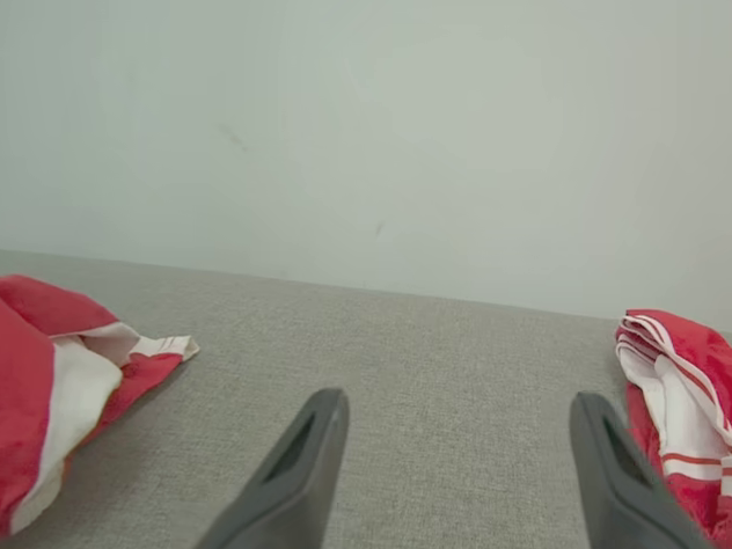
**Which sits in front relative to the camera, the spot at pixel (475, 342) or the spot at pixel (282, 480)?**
spot at pixel (282, 480)

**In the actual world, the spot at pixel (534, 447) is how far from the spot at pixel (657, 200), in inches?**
17.0

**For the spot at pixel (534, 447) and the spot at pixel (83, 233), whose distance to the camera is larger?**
spot at pixel (83, 233)

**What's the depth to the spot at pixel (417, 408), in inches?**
11.7

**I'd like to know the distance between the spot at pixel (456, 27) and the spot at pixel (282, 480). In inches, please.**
22.7

